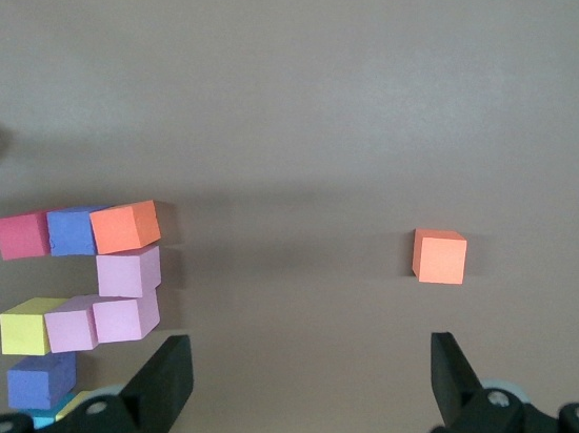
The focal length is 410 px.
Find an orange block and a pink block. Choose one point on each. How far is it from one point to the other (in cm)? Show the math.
Orange block: pixel (124, 227), depth ≈ 55.0 cm
Pink block: pixel (122, 318), depth ≈ 56.6 cm
Difference in the image plane ≈ 13.0 cm
Depth difference = 56.6 - 55.0 = 1.6 cm
Straight-line distance = √(difference in the image plane² + depth difference²) = √(13.0² + 1.6²) = 13.1 cm
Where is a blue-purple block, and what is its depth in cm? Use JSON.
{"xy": [38, 382], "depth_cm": 57.5}
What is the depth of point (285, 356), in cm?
63.1
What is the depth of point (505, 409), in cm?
9.9
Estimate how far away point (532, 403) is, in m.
0.630
